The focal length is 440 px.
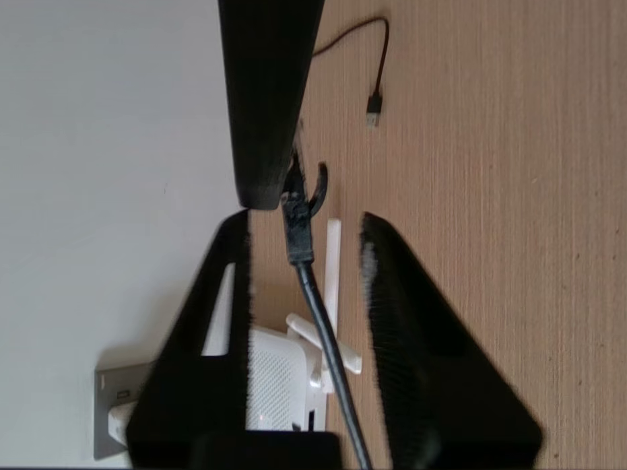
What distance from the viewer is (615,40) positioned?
0.288 metres

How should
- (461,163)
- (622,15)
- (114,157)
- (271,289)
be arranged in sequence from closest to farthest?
(622,15) → (461,163) → (114,157) → (271,289)

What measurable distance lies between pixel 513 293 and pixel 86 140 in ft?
1.272

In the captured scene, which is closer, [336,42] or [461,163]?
[461,163]

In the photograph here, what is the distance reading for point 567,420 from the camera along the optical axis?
0.976 ft

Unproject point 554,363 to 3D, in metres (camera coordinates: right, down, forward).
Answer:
(0.158, 0.085, 0.303)

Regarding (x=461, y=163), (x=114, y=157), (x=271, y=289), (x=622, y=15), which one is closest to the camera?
(x=622, y=15)

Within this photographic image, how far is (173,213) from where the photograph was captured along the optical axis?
1.514 ft

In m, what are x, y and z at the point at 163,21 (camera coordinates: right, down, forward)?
(-0.162, -0.231, 0.460)

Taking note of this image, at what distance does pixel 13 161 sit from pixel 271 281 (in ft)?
0.921

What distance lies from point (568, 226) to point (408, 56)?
0.189 metres

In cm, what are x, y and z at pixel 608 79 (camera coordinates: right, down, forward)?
(18.0, -9.6, 28.9)

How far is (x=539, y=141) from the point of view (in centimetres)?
31.4

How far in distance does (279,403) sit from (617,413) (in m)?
0.273

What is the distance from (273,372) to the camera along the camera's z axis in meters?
0.439

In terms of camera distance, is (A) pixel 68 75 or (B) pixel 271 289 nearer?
(A) pixel 68 75

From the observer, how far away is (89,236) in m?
0.400

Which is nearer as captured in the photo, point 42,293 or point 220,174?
point 42,293

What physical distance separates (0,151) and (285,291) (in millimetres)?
302

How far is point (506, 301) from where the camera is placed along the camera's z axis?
0.324 metres

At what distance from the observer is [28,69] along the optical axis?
36.5 cm

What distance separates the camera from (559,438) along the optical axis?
0.299 m

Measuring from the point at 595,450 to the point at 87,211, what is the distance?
1.429 feet
